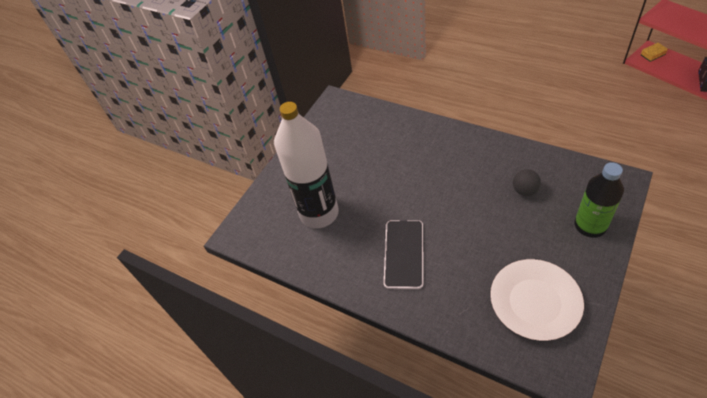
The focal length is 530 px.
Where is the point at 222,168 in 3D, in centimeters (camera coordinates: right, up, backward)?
(-56.3, 13.0, -228.1)

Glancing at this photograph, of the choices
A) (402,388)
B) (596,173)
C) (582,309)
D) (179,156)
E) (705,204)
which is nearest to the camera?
(402,388)

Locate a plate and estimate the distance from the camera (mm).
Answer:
[536,299], 986 mm

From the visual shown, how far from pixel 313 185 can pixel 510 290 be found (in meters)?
0.424

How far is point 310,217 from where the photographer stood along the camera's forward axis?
1119mm

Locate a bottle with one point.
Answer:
(600, 201)

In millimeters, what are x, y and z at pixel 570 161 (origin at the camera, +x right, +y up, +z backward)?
(480, 83, -1176)

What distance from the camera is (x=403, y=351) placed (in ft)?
5.599

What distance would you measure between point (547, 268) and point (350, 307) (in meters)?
0.381

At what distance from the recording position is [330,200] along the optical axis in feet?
3.626

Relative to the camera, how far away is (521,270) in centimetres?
101.6

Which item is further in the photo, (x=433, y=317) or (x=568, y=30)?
(x=568, y=30)

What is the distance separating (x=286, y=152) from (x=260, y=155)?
48.56 inches

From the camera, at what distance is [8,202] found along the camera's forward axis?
2.327 m

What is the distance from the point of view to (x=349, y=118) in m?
1.344

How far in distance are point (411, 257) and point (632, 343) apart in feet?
3.232

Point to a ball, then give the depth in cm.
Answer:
(526, 182), 109.3 cm

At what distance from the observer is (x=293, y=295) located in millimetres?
1877

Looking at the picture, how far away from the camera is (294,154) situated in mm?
965

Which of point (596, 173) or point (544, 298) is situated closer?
point (544, 298)
